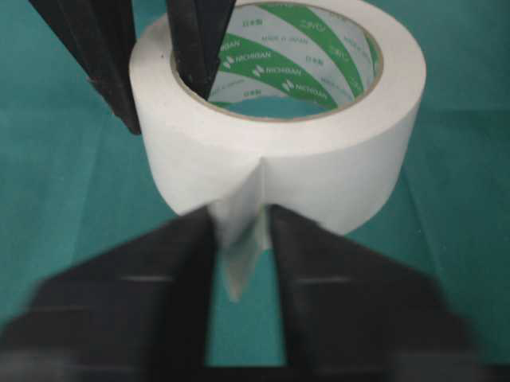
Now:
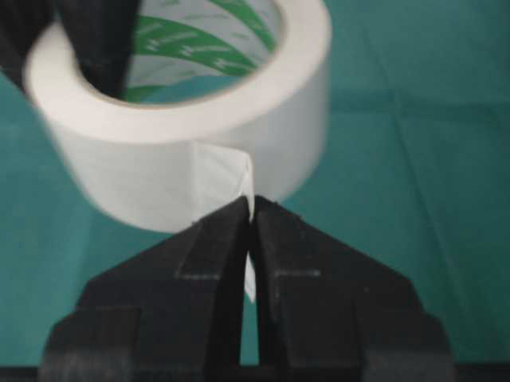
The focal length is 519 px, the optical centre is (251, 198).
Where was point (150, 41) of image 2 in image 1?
[227, 58]
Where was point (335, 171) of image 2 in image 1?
hidden
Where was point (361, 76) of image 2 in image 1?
hidden
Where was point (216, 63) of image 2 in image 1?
[283, 85]
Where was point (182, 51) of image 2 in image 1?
[253, 70]
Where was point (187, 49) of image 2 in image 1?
[258, 69]
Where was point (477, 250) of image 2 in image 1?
out of view
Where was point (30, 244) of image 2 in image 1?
[71, 247]
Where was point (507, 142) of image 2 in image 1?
out of view
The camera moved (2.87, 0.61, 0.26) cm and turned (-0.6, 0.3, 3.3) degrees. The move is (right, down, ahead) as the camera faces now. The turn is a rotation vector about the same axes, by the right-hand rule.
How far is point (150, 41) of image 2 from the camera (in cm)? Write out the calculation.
Match in image 1: (227, 58)
Lens distortion: small
Without the rotation = (227, 58) rotated by (0.6, -0.3, -3.3) degrees = (216, 54)
Shift in x = 216 - 150 = 66 px
Pixels from centre = 216 - 251 = -35 px
Depth = (focal length × move right - pixels from centre × move ahead) / shift = (519 × 2.87 - (-35) × 0.26) / 66 = (1489.53 - (-9.1)) / 66 = 1498.63 / 66 = 22.7 cm
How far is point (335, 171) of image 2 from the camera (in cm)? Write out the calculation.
Match in image 1: hidden, so can't triangulate
Estimated depth ≈ 41.7 cm
